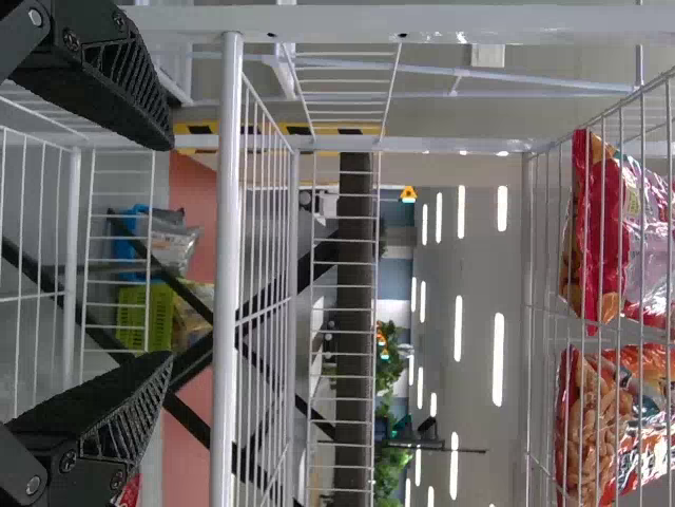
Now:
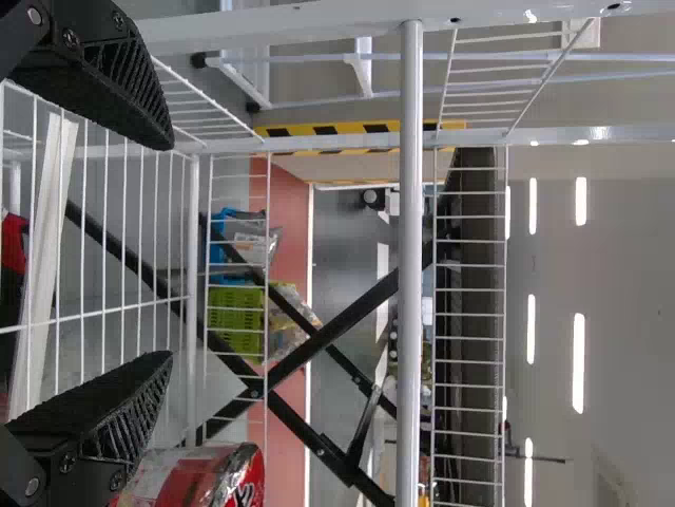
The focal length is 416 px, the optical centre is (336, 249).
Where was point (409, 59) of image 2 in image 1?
[222, 66]
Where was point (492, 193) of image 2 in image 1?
[365, 196]
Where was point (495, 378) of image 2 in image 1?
[366, 369]
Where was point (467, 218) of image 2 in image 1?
[343, 218]
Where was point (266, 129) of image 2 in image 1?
[187, 126]
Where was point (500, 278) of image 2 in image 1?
[371, 275]
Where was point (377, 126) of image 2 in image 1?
[299, 128]
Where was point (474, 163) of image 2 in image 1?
[351, 167]
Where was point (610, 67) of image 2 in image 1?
[515, 85]
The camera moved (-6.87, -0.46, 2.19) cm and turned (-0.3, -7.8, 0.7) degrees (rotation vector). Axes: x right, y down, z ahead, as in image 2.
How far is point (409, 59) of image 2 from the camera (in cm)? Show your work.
In image 1: (222, 66)
Lens distortion: small
Without the rotation = (222, 66) rotated by (0.3, 7.8, -0.7) degrees = (279, 70)
Parallax in x = 279 - 409 = -130 px
Pixels from centre = 279 - 336 = -57 px
Depth = (focal length × move right - pixels from centre × move ahead) / parallax = (416 × (-6.87) - (-57) × 2.19) / (-130) = (-2857.92 - (-124.83)) / (-130) = -2733.09 / (-130) = 21.0 cm
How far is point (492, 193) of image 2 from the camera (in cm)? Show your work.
In image 1: (365, 196)
Lens distortion: small
Without the rotation = (365, 196) rotated by (0.3, 7.8, -0.7) degrees = (422, 192)
Parallax in x = 422 - 492 = -70 px
Pixels from centre = 422 - 336 = 86 px
Depth = (focal length × move right - pixels from centre × move ahead) / parallax = (416 × (-6.87) - 86 × 2.19) / (-70) = (-2857.92 - 188.34) / (-70) = -3046.26 / (-70) = 43.5 cm
